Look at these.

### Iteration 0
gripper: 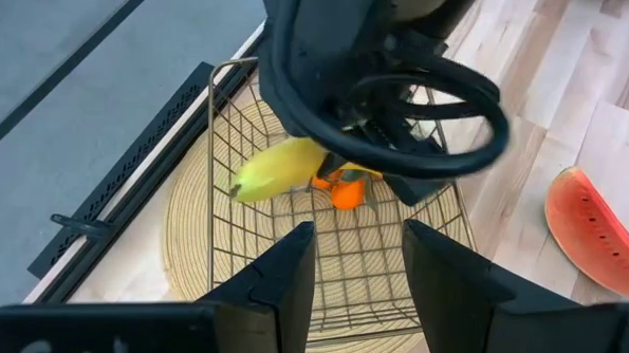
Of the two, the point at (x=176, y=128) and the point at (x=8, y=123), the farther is the point at (x=8, y=123).
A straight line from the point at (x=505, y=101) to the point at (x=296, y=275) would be 0.48 m long.

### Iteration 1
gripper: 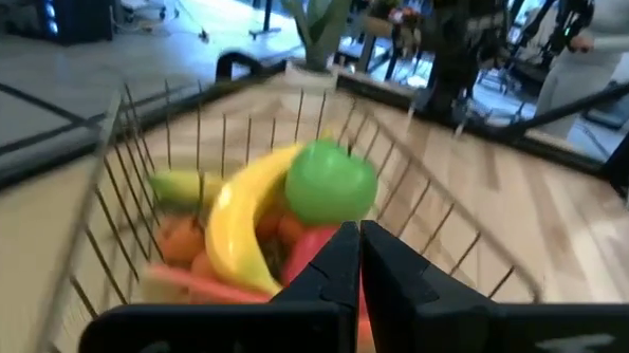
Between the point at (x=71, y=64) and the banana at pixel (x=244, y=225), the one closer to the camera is the banana at pixel (x=244, y=225).
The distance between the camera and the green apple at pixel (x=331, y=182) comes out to 0.27 m.
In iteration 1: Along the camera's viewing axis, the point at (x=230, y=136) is 0.48 m out.
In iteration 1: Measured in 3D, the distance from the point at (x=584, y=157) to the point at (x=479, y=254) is 0.55 m.
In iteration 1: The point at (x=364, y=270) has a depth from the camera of 0.09 m.
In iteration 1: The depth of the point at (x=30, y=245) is 0.28 m.
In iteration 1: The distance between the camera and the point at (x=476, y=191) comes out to 0.50 m.
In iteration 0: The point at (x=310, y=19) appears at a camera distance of 0.15 m.
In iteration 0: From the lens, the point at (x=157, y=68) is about 1.60 m away.
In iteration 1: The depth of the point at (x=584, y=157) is 0.73 m.
